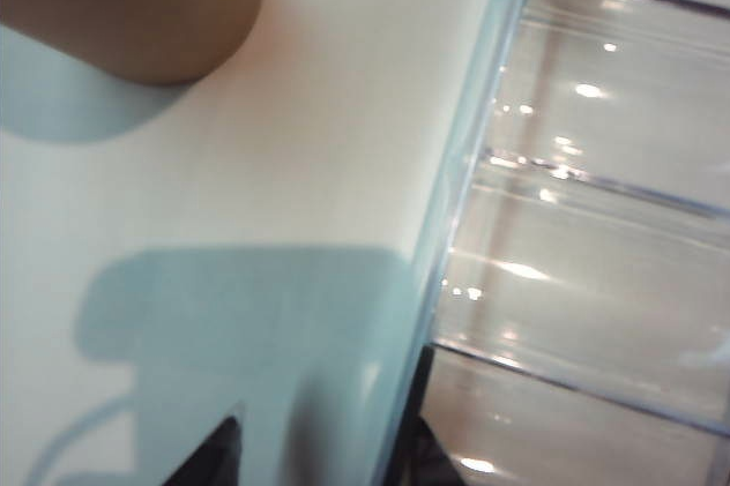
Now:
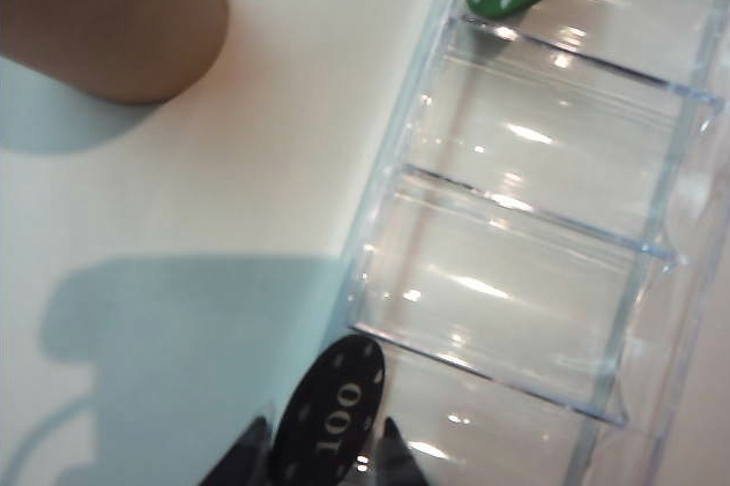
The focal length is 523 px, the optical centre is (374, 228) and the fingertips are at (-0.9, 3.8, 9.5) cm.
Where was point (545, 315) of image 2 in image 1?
[659, 317]
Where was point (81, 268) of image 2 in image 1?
[114, 262]
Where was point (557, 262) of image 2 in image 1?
[669, 252]
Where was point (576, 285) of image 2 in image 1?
[694, 279]
